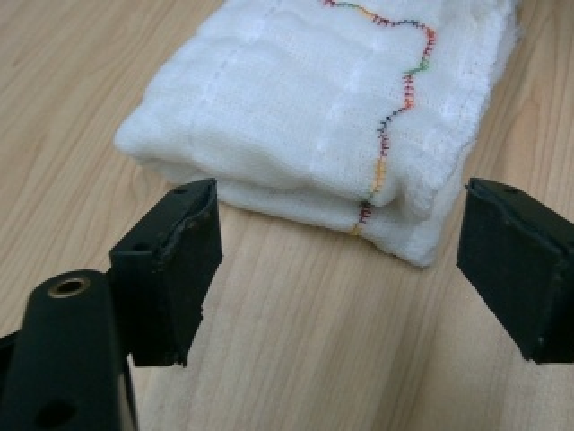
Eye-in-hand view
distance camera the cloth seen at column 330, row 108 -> 14.6 centimetres
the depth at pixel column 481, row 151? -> 15.5 centimetres
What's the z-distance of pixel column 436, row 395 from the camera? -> 12.3 centimetres
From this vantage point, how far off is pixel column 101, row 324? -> 6.4 centimetres
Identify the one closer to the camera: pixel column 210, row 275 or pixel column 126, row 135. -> Pixel column 210, row 275
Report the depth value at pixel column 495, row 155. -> 15.3 centimetres
